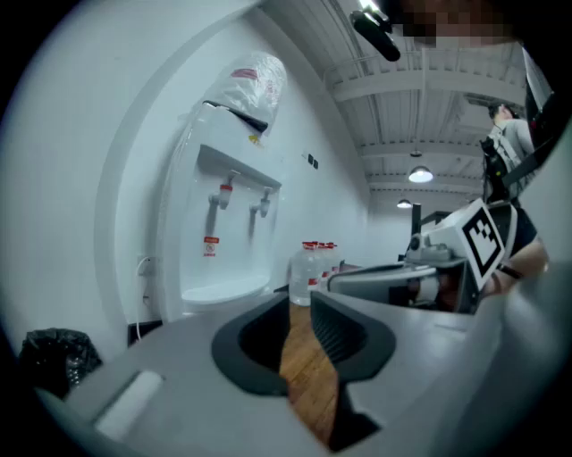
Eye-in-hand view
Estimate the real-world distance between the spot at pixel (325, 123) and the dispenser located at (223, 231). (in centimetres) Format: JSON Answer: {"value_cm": 188.7}
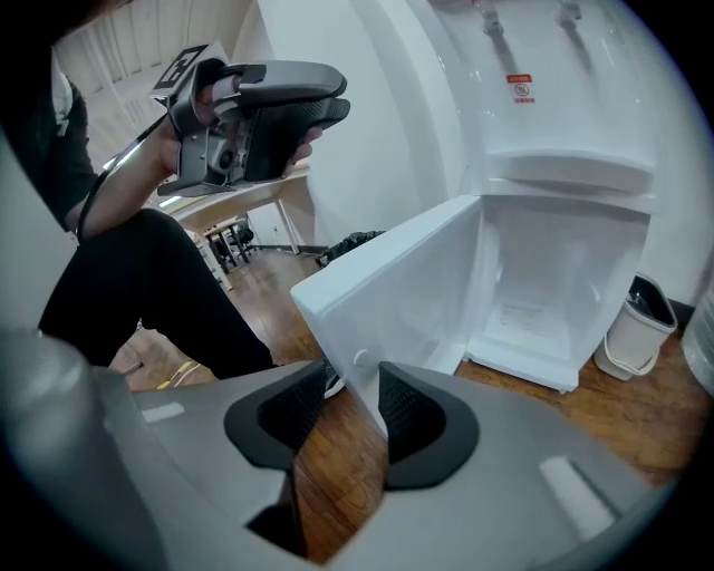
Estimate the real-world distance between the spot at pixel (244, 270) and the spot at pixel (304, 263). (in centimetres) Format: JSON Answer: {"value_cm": 117.8}
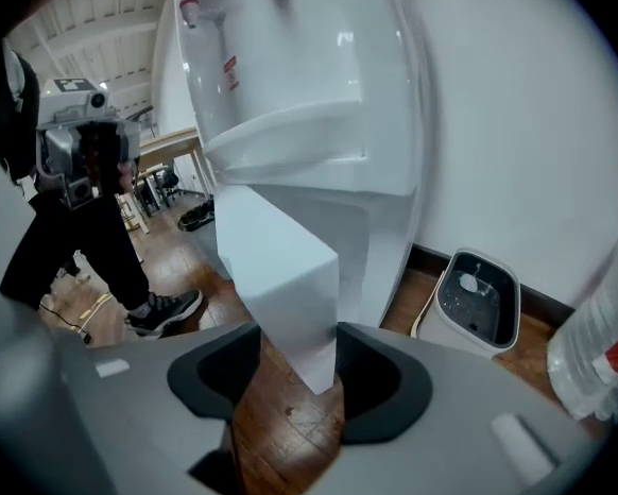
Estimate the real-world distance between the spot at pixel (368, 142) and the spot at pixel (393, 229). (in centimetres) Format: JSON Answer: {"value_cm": 8.4}
